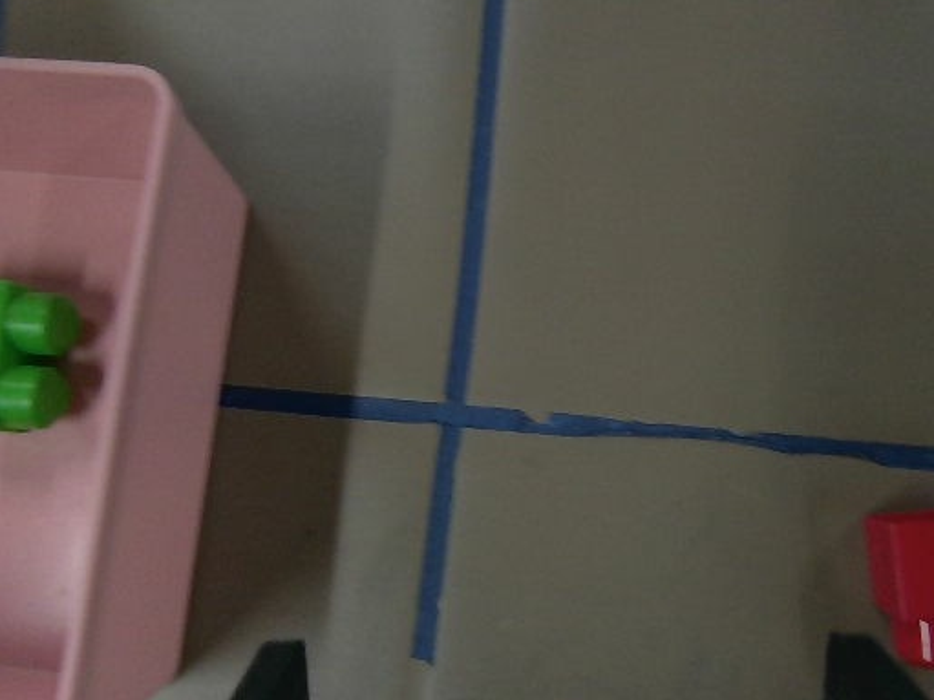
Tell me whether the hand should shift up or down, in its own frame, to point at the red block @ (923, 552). Down.
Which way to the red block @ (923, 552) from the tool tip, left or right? Right.
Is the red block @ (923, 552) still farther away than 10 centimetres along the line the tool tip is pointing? Yes.
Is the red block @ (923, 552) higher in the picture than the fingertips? Yes.
